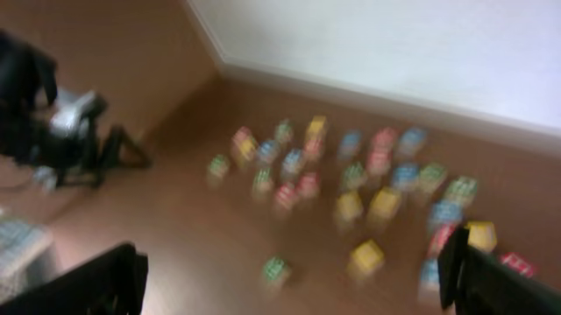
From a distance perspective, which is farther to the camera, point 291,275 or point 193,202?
point 193,202

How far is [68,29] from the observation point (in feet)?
2.55

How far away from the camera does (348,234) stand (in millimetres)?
491

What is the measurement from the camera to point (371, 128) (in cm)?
63.2

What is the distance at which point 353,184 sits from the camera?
0.55 meters

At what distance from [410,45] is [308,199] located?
35.2cm

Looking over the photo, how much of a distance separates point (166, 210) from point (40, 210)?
487 mm

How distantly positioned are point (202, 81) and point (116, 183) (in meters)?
0.47

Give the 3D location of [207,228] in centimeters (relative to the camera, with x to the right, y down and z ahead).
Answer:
(-15.2, 15.6, 61.0)

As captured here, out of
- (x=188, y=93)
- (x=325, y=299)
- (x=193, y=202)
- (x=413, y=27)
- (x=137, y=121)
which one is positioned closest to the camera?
(x=325, y=299)

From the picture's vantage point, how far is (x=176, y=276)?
56.0 centimetres

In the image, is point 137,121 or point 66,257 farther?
point 137,121

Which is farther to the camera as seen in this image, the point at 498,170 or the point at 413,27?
the point at 413,27

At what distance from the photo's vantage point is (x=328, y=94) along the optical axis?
0.77m

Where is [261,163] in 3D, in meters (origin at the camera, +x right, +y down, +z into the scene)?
(-0.039, 0.016, 0.683)

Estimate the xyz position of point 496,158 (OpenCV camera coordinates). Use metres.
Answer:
(0.377, 0.004, 0.485)

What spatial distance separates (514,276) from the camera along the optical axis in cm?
6.8

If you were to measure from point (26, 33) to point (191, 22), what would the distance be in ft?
1.50

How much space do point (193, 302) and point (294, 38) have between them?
0.65 metres

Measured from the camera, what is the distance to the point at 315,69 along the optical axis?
2.566 ft

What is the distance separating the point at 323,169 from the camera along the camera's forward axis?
0.60m

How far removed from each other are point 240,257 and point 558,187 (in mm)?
525

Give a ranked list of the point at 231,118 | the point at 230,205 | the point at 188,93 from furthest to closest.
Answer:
the point at 188,93 → the point at 231,118 → the point at 230,205
